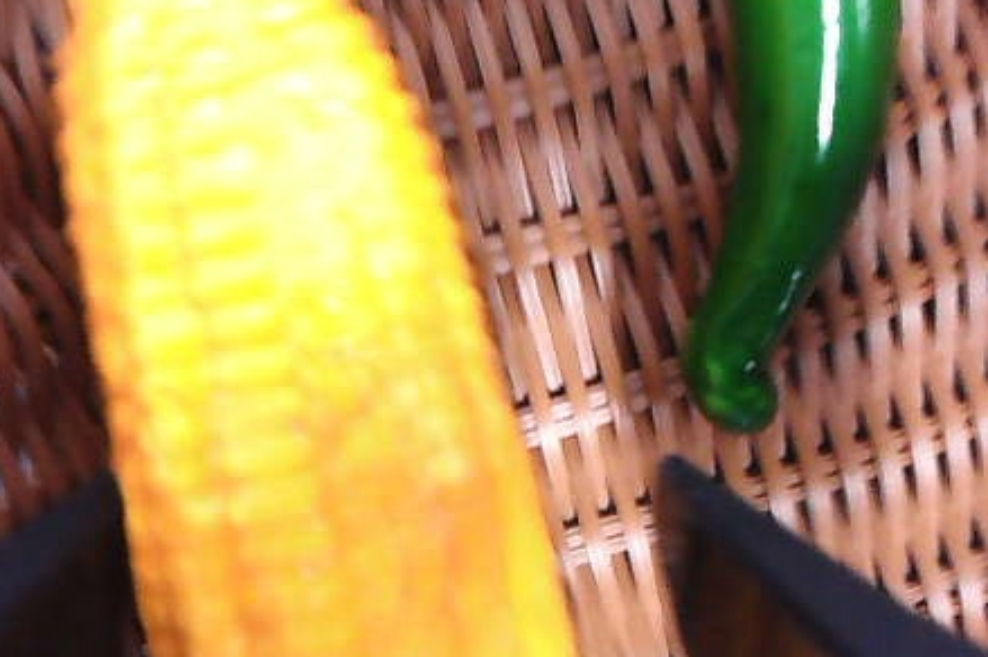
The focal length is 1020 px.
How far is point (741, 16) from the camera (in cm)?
13.3
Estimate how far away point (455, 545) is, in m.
0.105
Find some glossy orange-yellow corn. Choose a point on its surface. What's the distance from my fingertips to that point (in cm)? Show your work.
Where the fingertips would meet: pixel (408, 489), depth ≈ 12.3 cm
Glossy orange-yellow corn: pixel (349, 592), depth ≈ 10.1 cm
Forward = object depth - fingertip depth = 10.1 - 12.3 = -2.2 cm
Right of the fingertips ≈ -0.6 cm
Down from the fingertips ≈ 0.5 cm
Distance = sqrt(forward^2 + right^2 + down^2) = sqrt((-2.2)^2 + (-0.6)^2 + 0.5^2) = 2.3 cm
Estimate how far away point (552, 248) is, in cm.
14.4
